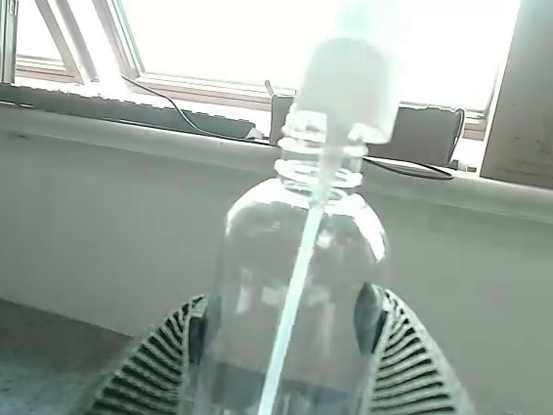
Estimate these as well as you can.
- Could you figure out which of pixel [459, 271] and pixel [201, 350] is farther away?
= pixel [459, 271]
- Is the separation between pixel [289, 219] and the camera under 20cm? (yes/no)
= Yes.
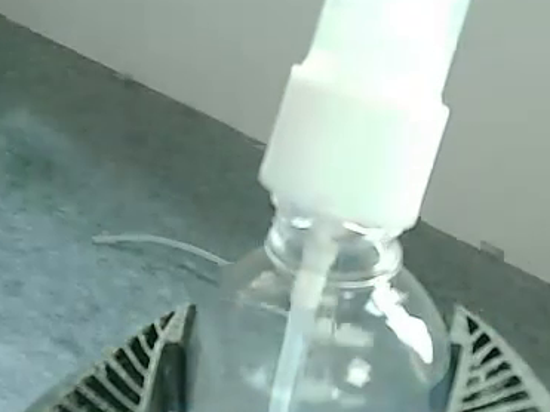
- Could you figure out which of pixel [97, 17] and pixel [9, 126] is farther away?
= pixel [97, 17]
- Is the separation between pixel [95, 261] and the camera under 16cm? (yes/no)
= No.
